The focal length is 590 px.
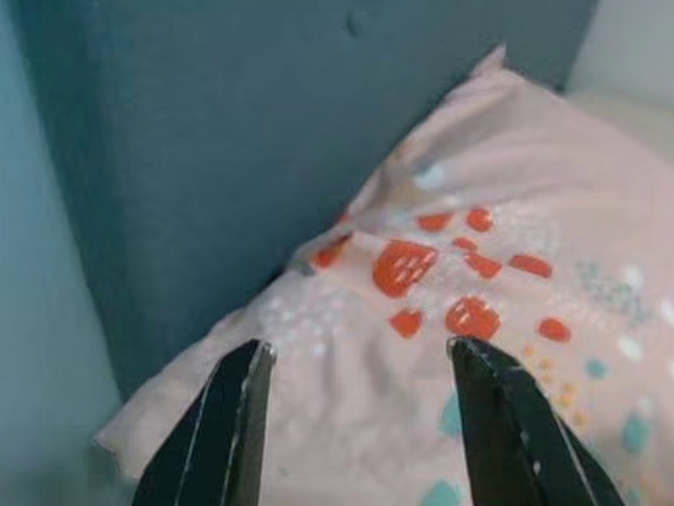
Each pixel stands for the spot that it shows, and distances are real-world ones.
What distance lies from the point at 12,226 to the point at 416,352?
28.7cm

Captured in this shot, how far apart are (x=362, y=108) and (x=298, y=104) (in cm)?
9.7

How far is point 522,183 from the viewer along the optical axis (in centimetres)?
52.5

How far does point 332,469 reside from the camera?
13.23 inches

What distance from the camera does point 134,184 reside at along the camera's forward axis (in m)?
0.356

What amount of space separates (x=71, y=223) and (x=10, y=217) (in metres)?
0.043

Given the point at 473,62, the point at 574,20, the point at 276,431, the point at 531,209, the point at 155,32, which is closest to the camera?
the point at 155,32

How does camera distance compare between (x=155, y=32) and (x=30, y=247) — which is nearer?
(x=155, y=32)

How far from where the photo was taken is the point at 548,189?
52.5cm

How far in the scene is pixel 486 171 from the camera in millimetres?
535

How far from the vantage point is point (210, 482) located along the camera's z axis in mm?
73

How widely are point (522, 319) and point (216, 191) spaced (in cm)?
22.8

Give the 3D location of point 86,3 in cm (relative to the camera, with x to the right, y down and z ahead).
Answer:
(-12.1, -12.1, 28.1)

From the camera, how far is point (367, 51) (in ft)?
1.586

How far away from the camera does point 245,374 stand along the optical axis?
0.306ft

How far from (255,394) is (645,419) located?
361mm

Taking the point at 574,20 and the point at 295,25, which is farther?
the point at 574,20

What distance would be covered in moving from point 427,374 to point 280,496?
0.372ft

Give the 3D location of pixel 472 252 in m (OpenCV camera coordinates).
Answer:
(0.101, 0.000, 0.443)

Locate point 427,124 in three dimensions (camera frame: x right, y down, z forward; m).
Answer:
(0.094, -0.133, 0.614)

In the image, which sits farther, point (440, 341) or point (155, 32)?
point (440, 341)

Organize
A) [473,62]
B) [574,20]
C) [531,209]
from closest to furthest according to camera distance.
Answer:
[531,209]
[473,62]
[574,20]

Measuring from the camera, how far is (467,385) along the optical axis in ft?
0.327
